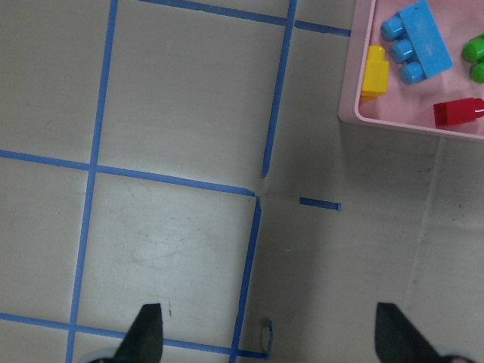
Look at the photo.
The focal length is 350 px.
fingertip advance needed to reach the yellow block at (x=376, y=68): 282 mm.
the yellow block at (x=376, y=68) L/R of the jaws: Right.
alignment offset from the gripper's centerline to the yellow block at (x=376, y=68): 145 mm right and 164 mm up.
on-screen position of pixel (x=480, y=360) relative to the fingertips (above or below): Below.
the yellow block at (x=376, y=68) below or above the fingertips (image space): Above.
